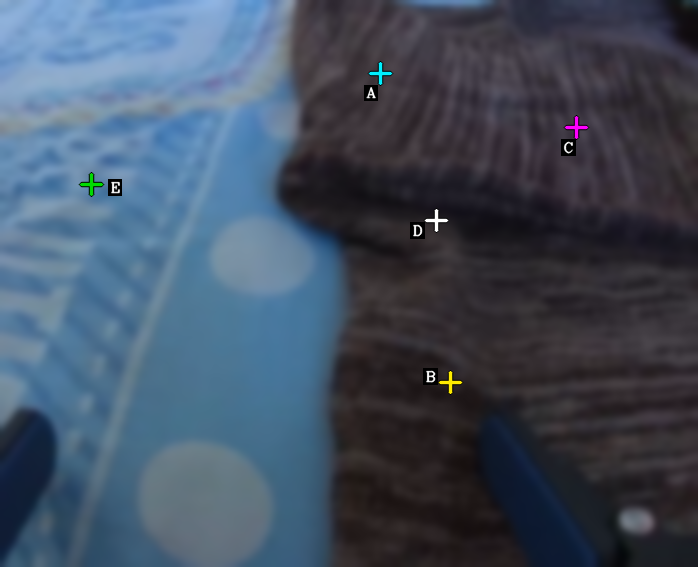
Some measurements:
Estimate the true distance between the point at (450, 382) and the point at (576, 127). roughly 5.2 inches
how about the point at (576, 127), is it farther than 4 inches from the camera yes
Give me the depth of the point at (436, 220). roughly 5.8 inches
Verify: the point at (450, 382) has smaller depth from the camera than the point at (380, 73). yes
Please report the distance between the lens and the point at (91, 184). roughly 6.4 inches
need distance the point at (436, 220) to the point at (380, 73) roughly 3.2 inches
